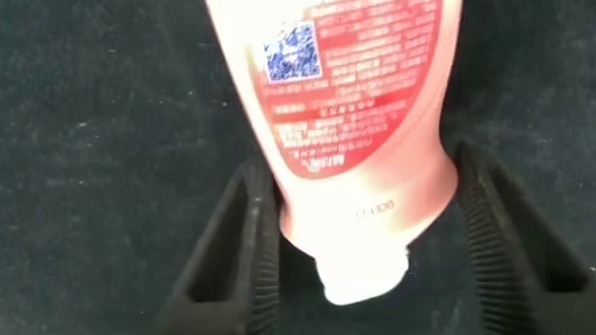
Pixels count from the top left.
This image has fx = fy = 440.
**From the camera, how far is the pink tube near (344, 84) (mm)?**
81

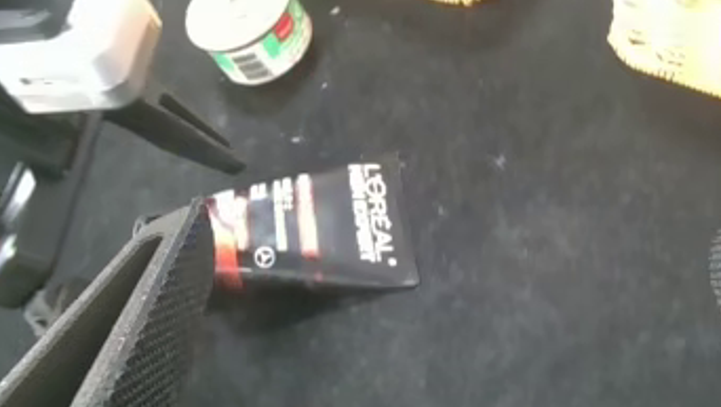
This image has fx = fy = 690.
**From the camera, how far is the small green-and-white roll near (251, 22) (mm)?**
398

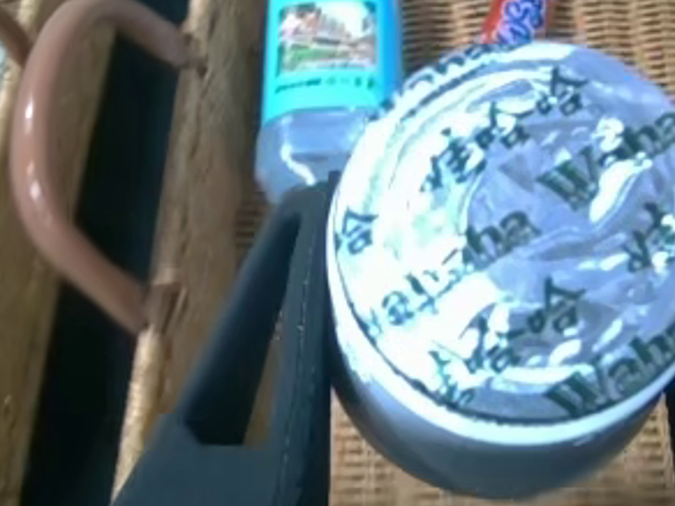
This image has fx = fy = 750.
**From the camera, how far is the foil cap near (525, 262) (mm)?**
78

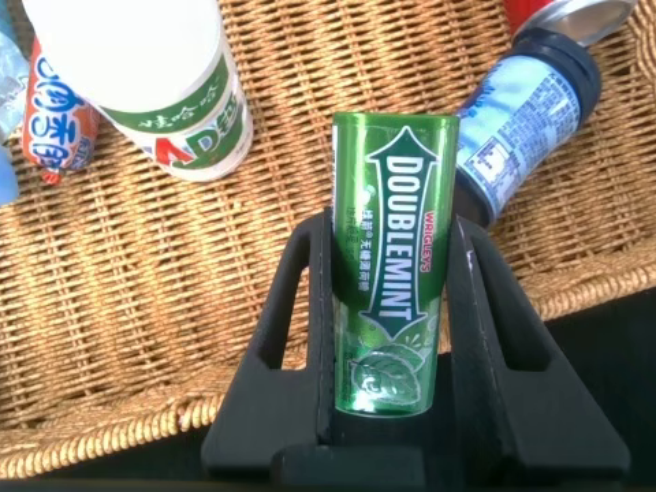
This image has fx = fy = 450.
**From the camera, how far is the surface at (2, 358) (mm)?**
222

